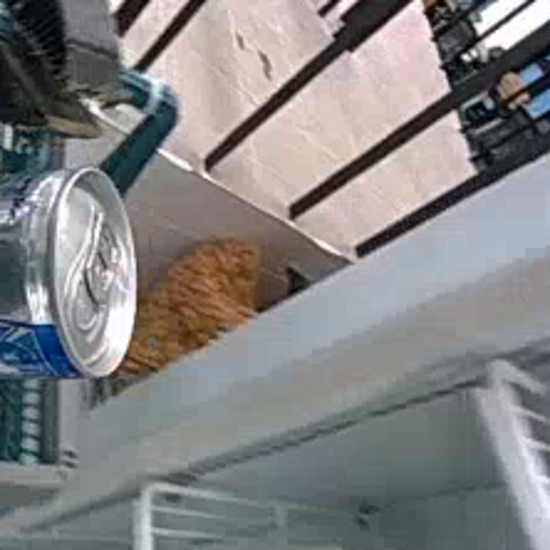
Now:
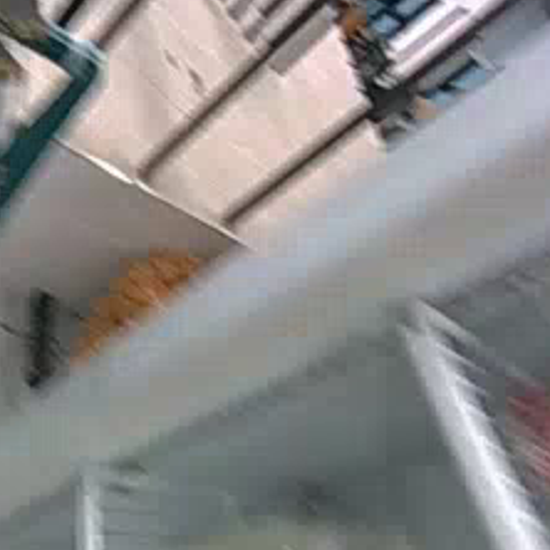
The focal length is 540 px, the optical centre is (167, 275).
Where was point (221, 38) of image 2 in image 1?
[291, 14]
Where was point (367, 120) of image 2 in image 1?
[450, 106]
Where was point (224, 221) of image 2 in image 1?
[290, 213]
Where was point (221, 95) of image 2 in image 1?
[292, 82]
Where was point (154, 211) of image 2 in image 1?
[218, 202]
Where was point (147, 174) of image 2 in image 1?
[212, 165]
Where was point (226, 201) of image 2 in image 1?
[293, 193]
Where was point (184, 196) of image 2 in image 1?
[250, 187]
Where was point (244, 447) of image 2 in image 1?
[300, 468]
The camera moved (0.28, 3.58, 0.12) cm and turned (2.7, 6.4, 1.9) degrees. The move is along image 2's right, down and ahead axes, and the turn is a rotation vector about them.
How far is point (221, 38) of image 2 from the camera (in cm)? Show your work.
Same point in image 1: (291, 14)
Lens distortion: small
Corrected for the turn = (291, 14) rotated by (-2.7, -6.4, -1.9) degrees = (219, 46)
Disparity in y = 46 − 38 = 8 px, too small to triangulate
Estimated depth ≈ 223.7 cm
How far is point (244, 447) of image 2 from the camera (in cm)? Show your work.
Same point in image 1: (300, 468)
Lens distortion: small
Corrected for the turn = (300, 468) rotated by (-2.7, -6.4, -1.9) degrees = (246, 489)
Disparity in y = 489 − 447 = 42 px
Pixels from centre = 489 − 275 = 214 px
Depth = (focal length × move down − pixels from centre × move ahead) ÷ disparity = (540 × 3.58 − 214 × 0.12) ÷ 42 = (1933.2 − 25.68) ÷ 42 = 1907.52 ÷ 42 = 45.4 cm
